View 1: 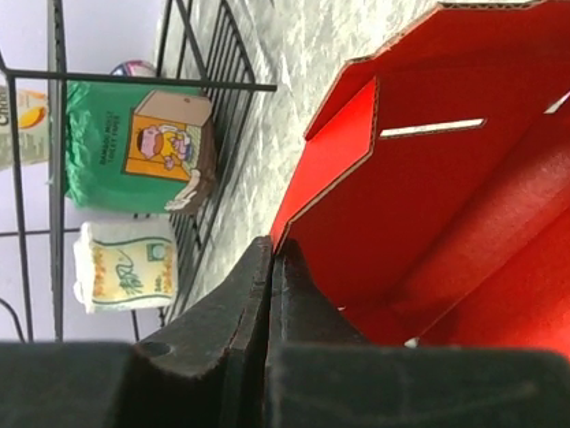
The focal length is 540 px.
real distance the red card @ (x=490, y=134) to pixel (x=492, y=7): 64 millimeters.
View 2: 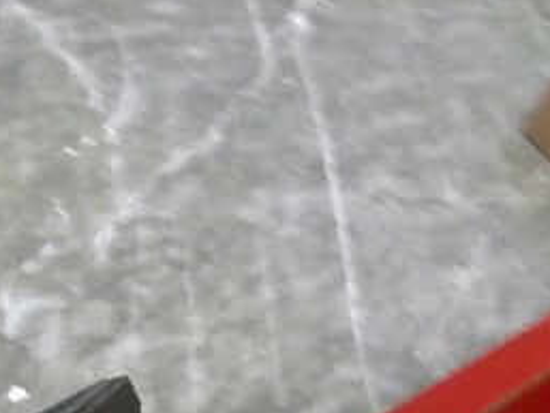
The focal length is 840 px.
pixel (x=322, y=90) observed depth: 469 millimeters.
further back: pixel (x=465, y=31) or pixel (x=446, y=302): Pixel (x=465, y=31).
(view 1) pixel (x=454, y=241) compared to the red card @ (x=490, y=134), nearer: The red card @ (x=490, y=134).
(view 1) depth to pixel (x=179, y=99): 442 millimeters.
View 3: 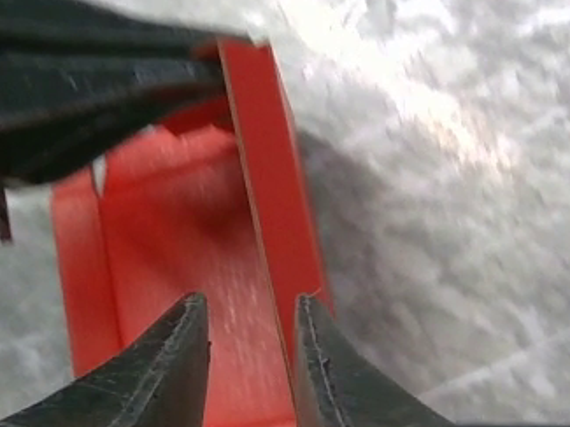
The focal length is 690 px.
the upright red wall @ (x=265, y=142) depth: 199 millimeters.
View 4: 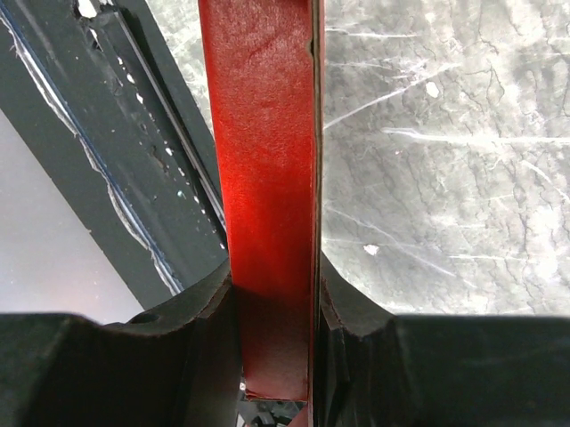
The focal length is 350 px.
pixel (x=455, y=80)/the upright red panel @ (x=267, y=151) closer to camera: The upright red panel @ (x=267, y=151).
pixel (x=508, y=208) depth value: 201 millimeters.
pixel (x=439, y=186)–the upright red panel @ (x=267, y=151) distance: 152 millimeters.
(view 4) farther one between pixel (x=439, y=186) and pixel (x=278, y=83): Pixel (x=439, y=186).
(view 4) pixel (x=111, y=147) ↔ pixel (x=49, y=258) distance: 154 millimeters.
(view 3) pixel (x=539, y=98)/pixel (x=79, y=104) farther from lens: Pixel (x=539, y=98).
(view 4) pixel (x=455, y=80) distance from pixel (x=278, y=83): 138 millimeters.
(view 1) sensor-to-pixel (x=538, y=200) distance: 167 millimeters.
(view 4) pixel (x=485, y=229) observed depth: 210 millimeters.
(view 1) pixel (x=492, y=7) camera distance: 90 millimeters.
